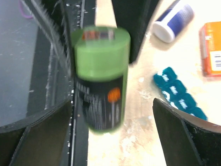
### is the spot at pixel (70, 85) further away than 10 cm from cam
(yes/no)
Yes

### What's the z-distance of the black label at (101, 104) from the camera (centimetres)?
12.1

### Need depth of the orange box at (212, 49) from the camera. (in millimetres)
245

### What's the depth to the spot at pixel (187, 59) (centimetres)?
27.5

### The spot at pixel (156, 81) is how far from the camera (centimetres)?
25.7

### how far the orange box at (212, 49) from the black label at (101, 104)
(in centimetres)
24.1

